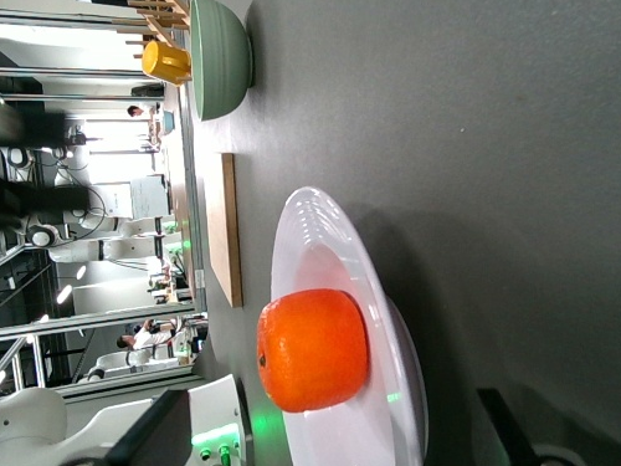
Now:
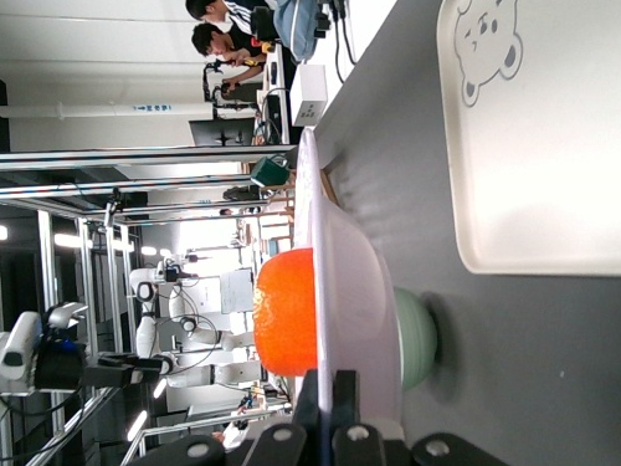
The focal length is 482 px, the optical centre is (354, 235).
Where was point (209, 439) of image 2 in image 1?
on the gripper
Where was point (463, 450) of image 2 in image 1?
on the gripper
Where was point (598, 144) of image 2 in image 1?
out of view
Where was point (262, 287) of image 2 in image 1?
moved
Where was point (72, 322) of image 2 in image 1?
out of view
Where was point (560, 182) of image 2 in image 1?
out of view
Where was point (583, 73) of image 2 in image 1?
out of view
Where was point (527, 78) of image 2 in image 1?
out of view
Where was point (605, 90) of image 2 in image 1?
out of view
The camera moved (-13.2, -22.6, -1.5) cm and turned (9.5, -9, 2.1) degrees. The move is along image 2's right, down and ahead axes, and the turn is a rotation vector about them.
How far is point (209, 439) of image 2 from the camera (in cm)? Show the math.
Same point in image 1: it moves with the camera, so can't triangulate
Estimated depth ≈ 11.8 cm
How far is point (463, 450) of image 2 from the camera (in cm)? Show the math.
Same point in image 1: it moves with the camera, so can't triangulate
Estimated depth ≈ 11.0 cm
